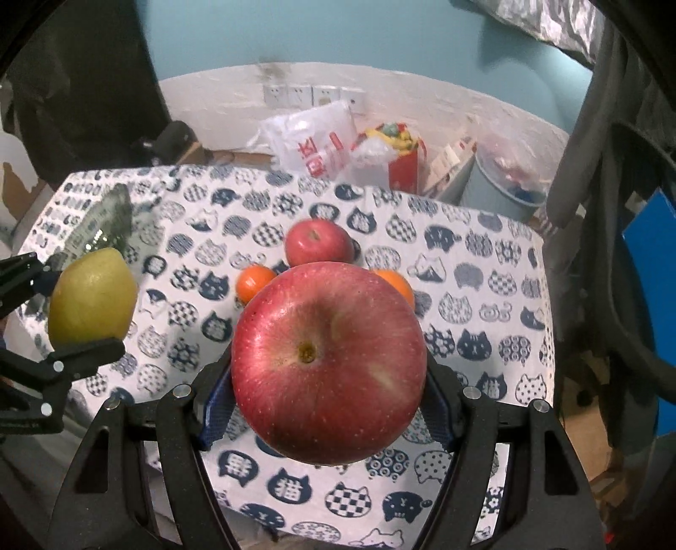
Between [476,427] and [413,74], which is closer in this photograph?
[476,427]

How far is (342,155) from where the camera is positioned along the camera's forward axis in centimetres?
71.7

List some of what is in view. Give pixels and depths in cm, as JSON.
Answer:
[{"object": "large red apple", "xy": [328, 364], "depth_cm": 6.9}]

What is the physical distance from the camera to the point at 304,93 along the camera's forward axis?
0.676 meters

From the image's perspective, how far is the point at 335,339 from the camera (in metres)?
0.071

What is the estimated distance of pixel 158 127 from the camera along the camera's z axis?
2.624 feet

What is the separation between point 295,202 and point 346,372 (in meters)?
0.298

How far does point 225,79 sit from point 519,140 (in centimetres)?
91.1

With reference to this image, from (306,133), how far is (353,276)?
0.705m

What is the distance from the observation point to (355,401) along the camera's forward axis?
64mm

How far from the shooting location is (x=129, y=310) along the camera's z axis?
12.5 cm

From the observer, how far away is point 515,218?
528 mm

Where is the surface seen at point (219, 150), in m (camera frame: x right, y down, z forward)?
(-0.459, -0.529, 0.962)

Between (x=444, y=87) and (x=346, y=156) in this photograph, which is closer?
(x=444, y=87)

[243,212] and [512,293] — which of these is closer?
[512,293]

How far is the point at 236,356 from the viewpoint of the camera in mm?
81

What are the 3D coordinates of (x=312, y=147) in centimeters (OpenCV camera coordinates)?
(-4.1, -35.8, 67.8)

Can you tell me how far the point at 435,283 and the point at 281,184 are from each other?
23.9cm
